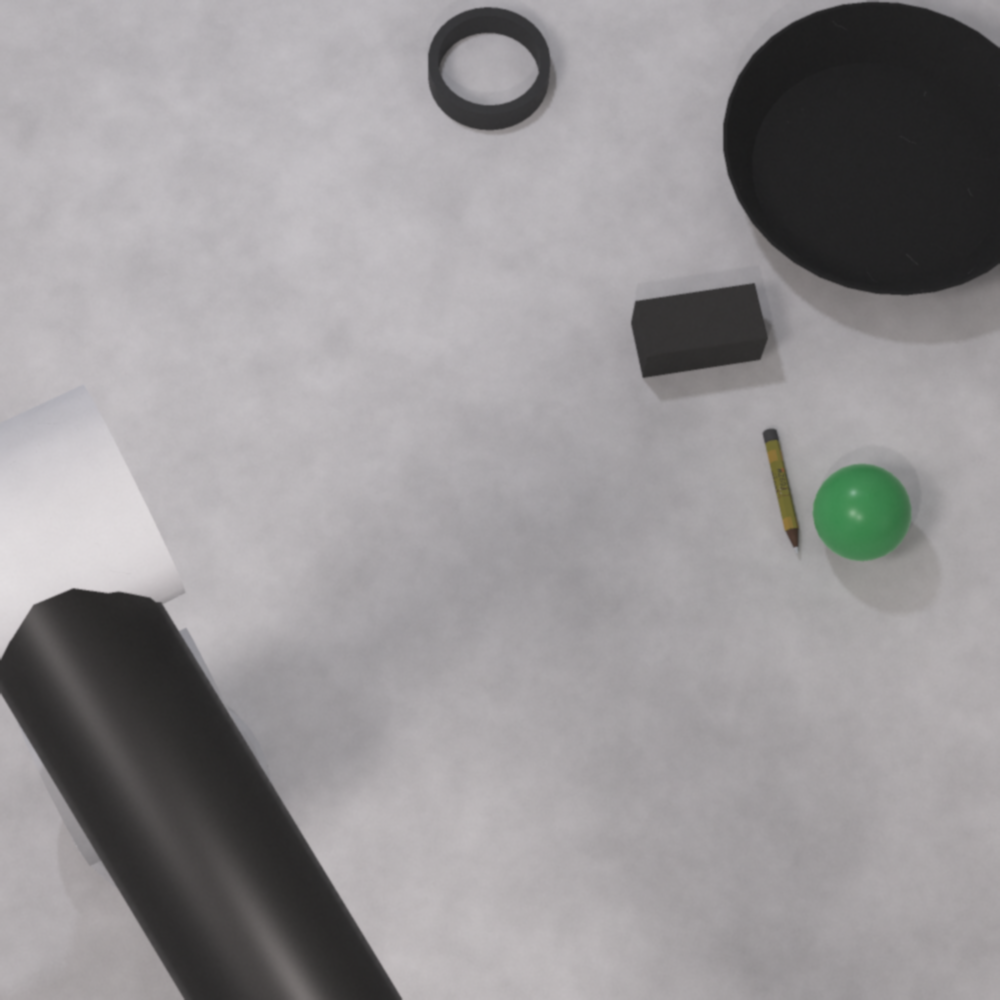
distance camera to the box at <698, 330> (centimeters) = 148
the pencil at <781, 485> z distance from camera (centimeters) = 147
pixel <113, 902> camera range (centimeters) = 137
